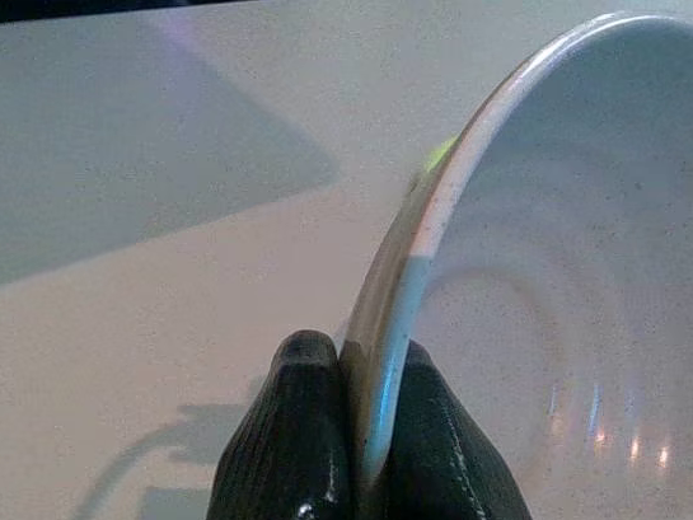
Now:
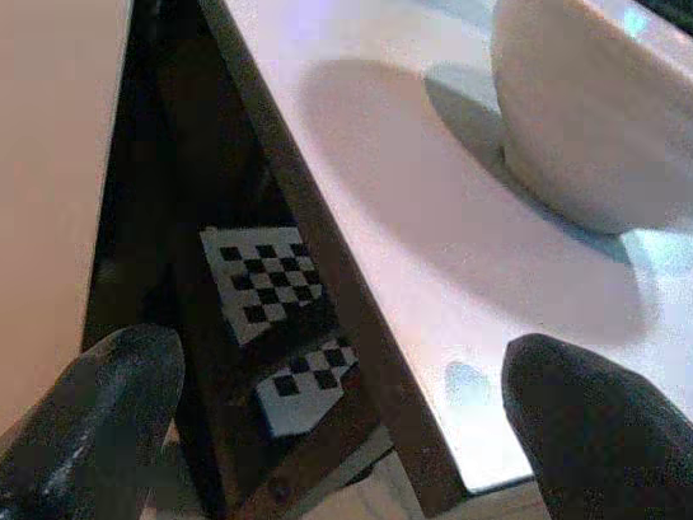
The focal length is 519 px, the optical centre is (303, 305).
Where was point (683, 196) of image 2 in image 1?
out of view
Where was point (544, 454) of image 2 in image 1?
on the gripper
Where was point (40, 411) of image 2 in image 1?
on the gripper
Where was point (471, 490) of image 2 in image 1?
out of view
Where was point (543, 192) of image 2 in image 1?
out of view
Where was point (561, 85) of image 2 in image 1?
out of view
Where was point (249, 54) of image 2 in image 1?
out of view
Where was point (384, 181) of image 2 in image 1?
out of view
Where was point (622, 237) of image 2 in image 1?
out of view
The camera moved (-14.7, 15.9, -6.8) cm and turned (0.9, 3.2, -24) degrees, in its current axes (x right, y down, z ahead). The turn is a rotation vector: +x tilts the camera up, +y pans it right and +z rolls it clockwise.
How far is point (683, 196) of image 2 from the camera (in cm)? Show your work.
Same point in image 1: out of view, so can't triangulate
Depth by eye ≈ 17.1 cm
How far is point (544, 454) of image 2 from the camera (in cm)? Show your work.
Same point in image 1: it moves with the camera, so can't triangulate
Depth by eye ≈ 8.6 cm
